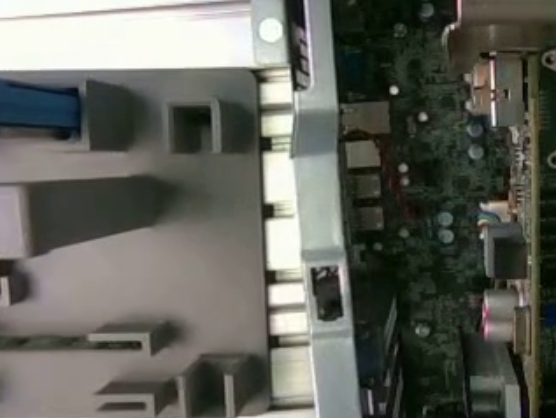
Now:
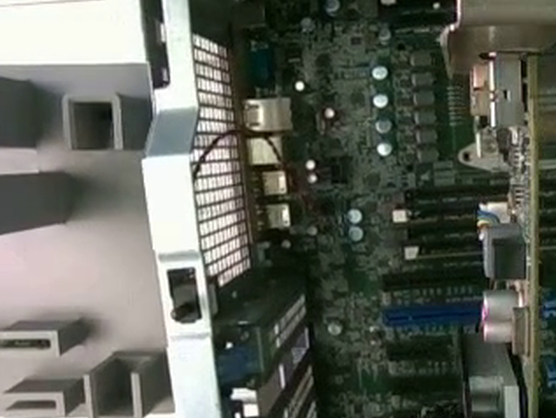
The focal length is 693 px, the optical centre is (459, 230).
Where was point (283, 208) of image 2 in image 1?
[376, 210]
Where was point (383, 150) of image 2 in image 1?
[473, 153]
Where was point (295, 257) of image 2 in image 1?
[384, 259]
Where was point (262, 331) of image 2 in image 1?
[380, 329]
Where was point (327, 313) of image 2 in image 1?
[414, 315]
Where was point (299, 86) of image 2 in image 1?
[393, 91]
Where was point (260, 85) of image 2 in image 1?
[352, 89]
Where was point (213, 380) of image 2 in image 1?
[354, 377]
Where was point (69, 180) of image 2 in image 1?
[155, 183]
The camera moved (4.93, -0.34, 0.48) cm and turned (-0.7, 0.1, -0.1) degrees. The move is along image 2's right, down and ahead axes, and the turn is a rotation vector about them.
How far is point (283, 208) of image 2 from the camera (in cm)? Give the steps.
Match in image 1: (376, 210)
Lens distortion: small
Without the rotation = (376, 210) rotated by (0.7, -0.1, 0.1) degrees = (375, 201)
Shift in x = 375 - 283 = 92 px
Pixels from centre = 375 - 459 = -84 px
Depth = (focal length * move right - pixels from centre * move ahead) / shift = (693 * 4.93 - (-84) * 0.48) / 92 = (3416.49 - (-40.32)) / 92 = 3456.81 / 92 = 37.6 cm
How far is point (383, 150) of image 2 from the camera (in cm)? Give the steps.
Match in image 1: (473, 153)
Lens distortion: small
Without the rotation = (473, 153) rotated by (0.7, -0.1, 0.1) degrees = (472, 144)
Shift in x = 472 - 383 = 89 px
Pixels from centre = 472 - 459 = 13 px
Depth = (focal length * move right - pixels from centre * move ahead) / shift = (693 * 4.93 - 13 * 0.48) / 89 = (3416.49 - 6.24) / 89 = 3410.25 / 89 = 38.3 cm
